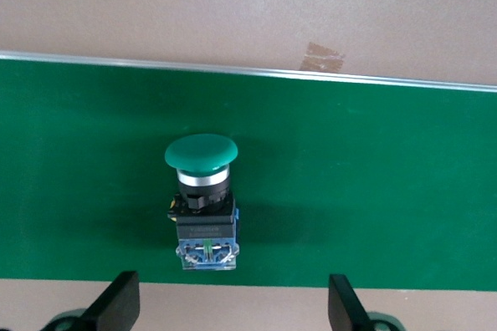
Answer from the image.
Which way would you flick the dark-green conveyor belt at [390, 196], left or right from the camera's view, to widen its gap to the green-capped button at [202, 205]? right
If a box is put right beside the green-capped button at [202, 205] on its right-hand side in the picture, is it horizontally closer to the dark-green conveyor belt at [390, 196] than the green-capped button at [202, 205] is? yes
